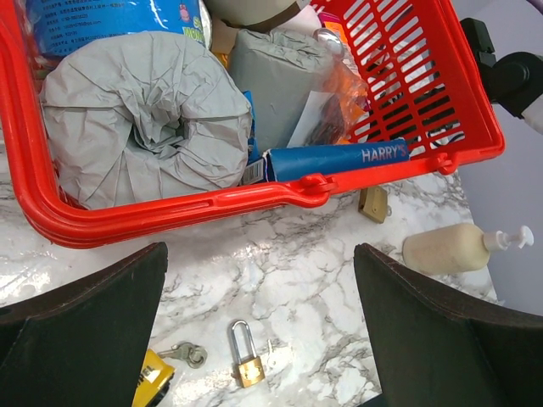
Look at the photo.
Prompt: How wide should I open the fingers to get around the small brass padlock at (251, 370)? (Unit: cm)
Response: 2.6 cm

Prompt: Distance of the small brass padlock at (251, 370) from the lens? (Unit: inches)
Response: 15.3 in

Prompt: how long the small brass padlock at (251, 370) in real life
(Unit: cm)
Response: 7.5 cm

